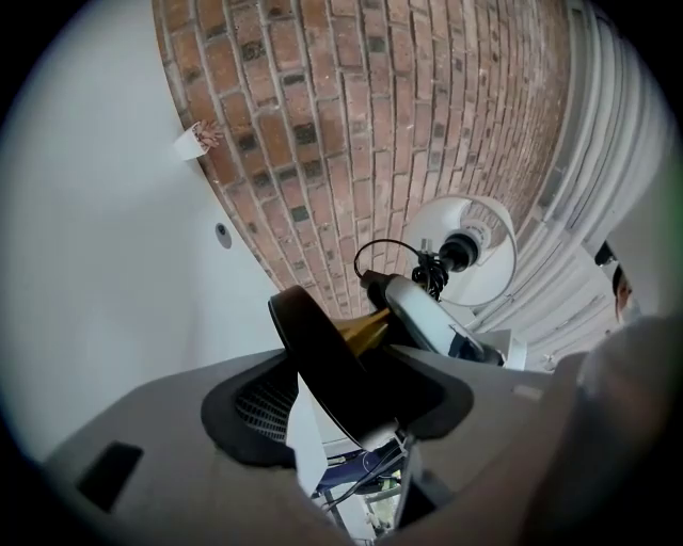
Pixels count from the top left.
Seen from the camera, of the surface at <200, 312> and the surface at <365, 252> the further one is the surface at <365, 252>.
distance from the surface at <457, 251> to the surface at <200, 312> is roughly thirty-seven centimetres
The surface at <223, 182> and the surface at <421, 334> are forty-three centimetres apart.
